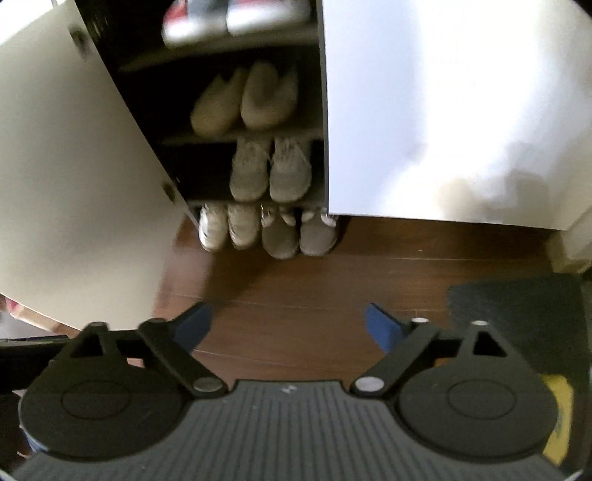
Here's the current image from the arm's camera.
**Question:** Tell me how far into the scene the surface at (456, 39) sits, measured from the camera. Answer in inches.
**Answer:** 8.8 in

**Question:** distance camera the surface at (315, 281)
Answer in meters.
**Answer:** 0.705 m

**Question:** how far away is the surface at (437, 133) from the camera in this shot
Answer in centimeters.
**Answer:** 36.5 cm

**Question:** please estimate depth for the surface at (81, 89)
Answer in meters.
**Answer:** 0.251 m

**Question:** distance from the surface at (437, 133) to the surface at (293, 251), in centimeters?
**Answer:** 43.3 cm

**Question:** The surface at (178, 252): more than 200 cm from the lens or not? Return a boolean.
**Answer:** false

